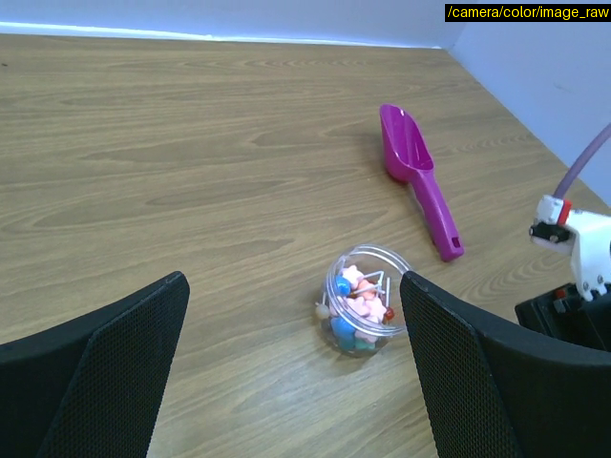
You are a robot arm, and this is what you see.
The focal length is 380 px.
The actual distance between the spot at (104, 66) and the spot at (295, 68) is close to 28.0 centimeters.
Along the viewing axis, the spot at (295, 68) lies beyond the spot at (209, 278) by 26.3 centimeters.
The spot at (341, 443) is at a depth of 29.1 centimeters.
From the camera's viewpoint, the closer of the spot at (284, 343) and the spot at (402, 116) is the spot at (284, 343).
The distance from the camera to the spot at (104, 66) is 48.1 centimeters.
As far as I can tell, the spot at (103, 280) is 31.6 centimeters from the camera.
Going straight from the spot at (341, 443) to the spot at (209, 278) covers 17.8 centimeters.
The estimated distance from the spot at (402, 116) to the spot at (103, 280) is 41.0 centimeters.
